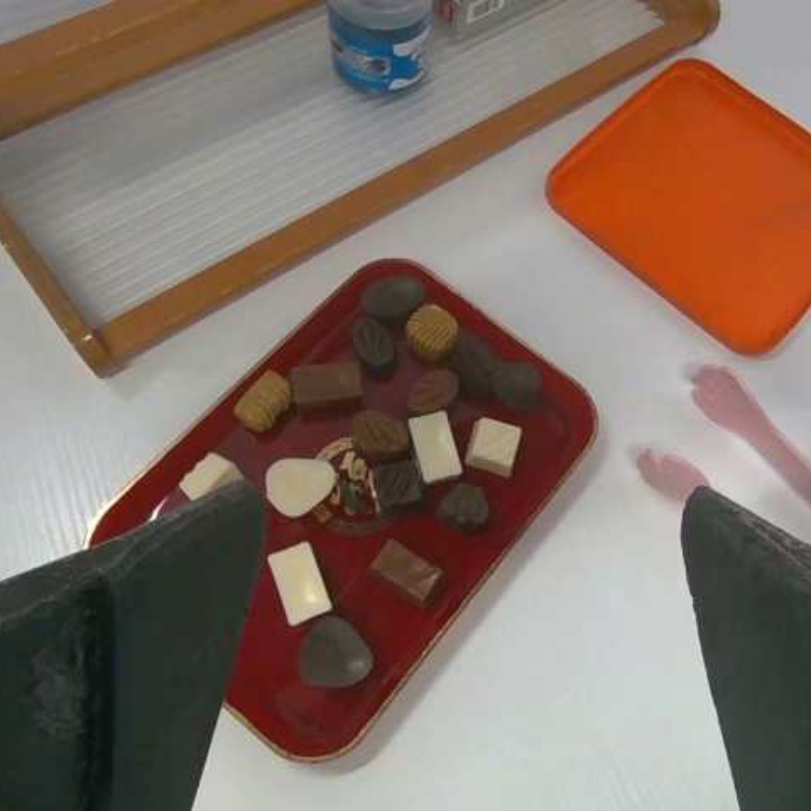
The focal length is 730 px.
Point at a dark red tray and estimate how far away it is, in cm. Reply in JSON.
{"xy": [310, 722], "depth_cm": 34.1}
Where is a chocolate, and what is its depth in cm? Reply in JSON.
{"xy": [409, 575], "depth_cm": 36.3}
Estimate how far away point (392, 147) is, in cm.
47.8
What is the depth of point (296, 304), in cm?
42.9
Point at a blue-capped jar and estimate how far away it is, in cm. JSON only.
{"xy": [394, 32], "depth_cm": 43.6}
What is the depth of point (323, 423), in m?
0.40
